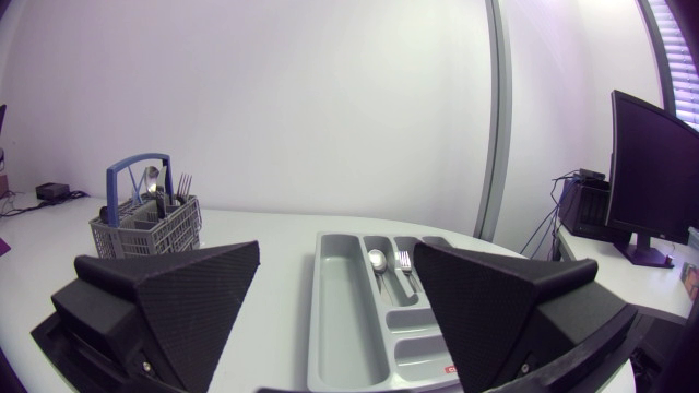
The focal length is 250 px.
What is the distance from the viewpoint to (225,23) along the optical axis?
0.648 metres

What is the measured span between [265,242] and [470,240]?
0.559 meters

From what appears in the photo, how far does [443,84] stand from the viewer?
2.628ft

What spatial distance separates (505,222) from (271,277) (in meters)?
1.003

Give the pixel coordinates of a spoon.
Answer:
(376, 260)

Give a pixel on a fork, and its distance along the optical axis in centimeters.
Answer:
(403, 262), 48.1 centimeters

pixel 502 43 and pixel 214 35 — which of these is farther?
pixel 214 35

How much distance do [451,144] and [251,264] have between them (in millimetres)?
897

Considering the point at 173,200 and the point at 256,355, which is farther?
the point at 173,200

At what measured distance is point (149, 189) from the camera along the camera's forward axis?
0.385 metres

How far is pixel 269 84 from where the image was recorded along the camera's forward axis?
0.726 metres

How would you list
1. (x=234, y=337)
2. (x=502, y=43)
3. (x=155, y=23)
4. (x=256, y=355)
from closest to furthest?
(x=256, y=355)
(x=234, y=337)
(x=502, y=43)
(x=155, y=23)

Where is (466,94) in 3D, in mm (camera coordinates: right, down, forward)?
(487, -343, 817)

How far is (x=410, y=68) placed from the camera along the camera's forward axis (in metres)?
0.775

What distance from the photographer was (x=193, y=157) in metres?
0.733

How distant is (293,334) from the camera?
0.929 feet

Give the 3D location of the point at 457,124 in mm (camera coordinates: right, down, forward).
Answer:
(438, -220, 836)

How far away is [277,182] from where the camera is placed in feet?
2.598

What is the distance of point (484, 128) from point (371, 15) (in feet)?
1.982

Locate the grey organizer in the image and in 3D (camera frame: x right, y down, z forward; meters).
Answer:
(340, 317), at (0.001, 0.195, 0.327)
